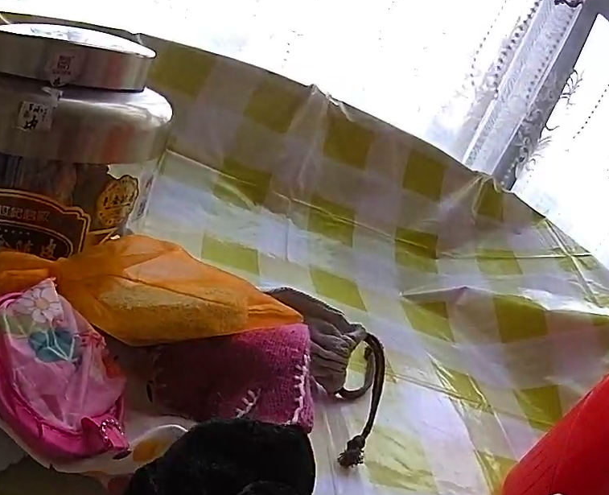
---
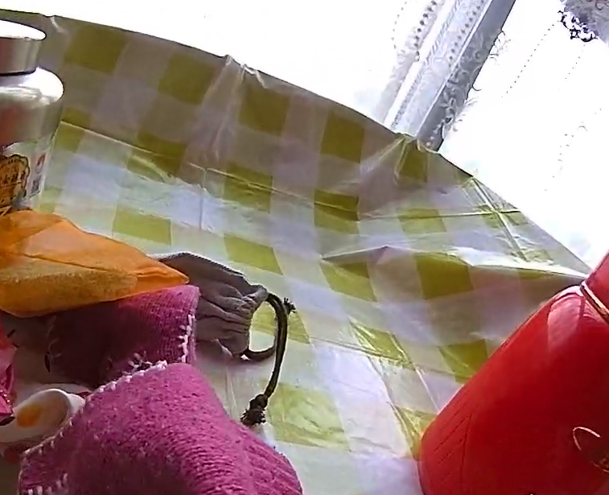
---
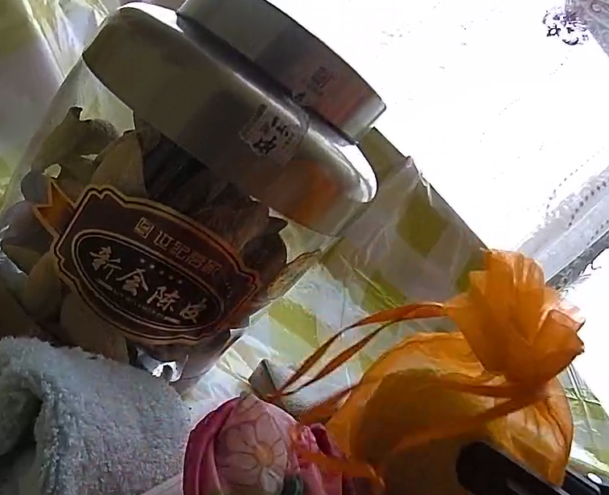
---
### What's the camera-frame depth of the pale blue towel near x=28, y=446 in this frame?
approx. 3.9 inches

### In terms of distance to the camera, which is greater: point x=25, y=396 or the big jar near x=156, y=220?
the big jar near x=156, y=220

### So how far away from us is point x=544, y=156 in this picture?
approx. 24.4 inches

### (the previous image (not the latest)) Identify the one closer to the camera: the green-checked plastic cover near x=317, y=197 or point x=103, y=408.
point x=103, y=408

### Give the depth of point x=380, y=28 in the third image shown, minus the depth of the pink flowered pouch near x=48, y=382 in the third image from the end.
15.6 inches

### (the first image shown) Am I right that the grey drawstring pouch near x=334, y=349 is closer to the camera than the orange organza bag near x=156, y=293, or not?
no

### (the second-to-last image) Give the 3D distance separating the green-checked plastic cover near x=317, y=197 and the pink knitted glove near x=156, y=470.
approx. 20.9 inches

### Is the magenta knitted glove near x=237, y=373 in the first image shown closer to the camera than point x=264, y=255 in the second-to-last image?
yes

